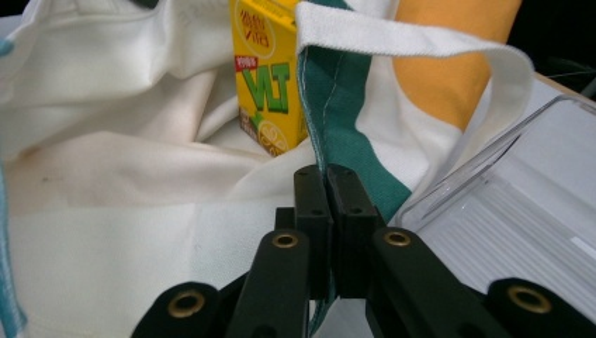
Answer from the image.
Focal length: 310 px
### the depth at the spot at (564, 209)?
22.9 cm

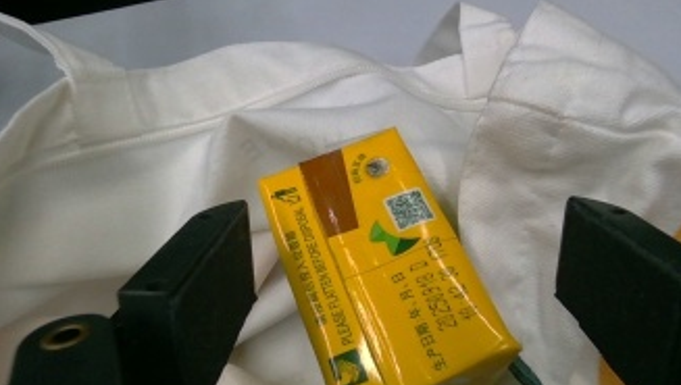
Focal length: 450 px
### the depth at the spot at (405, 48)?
29.5 cm

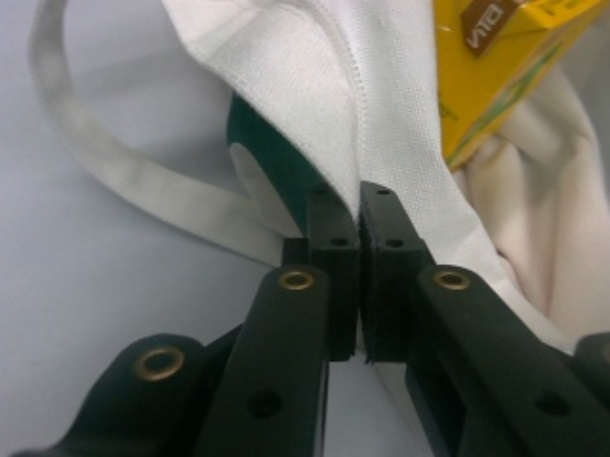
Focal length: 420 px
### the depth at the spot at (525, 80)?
16.1 cm

